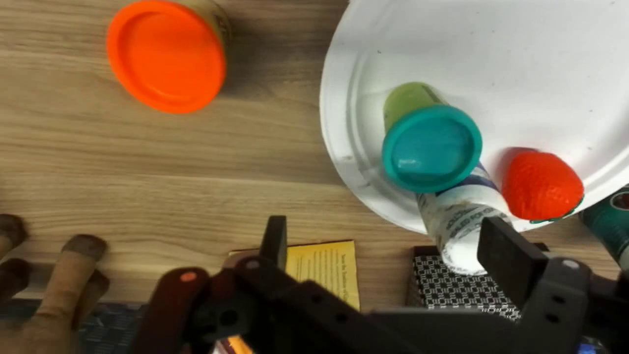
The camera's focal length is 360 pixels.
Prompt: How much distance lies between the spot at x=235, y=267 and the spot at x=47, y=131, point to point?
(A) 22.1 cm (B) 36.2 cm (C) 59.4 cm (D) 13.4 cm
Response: A

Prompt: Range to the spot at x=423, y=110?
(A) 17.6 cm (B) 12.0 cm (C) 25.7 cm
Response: A

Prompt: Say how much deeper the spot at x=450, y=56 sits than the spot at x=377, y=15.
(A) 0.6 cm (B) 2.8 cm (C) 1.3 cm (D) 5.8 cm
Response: B

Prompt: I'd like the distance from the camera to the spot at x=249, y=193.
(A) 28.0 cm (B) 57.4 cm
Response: A

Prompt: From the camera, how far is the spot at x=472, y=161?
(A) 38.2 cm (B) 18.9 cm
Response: B

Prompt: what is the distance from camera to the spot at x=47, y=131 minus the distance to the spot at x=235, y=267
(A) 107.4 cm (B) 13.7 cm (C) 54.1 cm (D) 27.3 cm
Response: B

